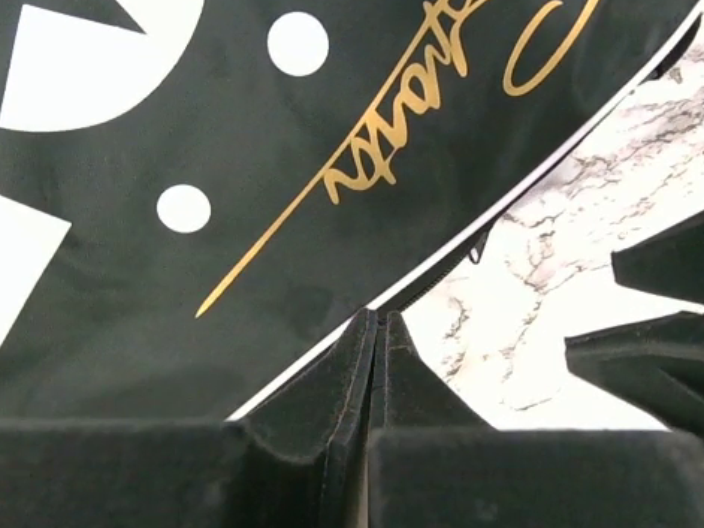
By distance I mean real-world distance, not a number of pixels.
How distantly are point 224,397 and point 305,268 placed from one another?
5.9 cm

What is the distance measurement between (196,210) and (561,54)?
0.129 metres

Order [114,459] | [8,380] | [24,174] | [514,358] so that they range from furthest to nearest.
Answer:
[514,358] > [8,380] > [24,174] > [114,459]

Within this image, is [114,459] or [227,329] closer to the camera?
[114,459]

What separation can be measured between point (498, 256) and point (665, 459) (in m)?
0.216

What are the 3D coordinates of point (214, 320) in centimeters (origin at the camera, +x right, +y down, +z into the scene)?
(-4.7, 1.9, 20.8)

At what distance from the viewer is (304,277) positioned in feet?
0.679

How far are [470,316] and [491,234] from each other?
3.7 centimetres

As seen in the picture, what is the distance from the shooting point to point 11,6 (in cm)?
15.9

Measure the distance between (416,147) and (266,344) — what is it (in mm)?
89

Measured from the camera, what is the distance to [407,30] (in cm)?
17.6

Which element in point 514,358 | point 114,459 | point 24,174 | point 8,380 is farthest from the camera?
point 514,358

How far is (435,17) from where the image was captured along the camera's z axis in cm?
17.6

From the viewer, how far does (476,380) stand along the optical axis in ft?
0.860

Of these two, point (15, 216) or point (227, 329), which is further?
point (227, 329)

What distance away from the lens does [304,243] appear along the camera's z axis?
0.659 ft

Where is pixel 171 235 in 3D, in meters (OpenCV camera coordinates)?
(-0.057, -0.009, 0.193)

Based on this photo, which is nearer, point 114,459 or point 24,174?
point 114,459

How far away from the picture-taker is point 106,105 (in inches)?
6.80

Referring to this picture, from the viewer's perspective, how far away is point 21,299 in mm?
190

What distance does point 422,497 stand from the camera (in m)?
0.032

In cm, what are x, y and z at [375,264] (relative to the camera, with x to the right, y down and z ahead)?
(0.9, 0.0, 20.9)
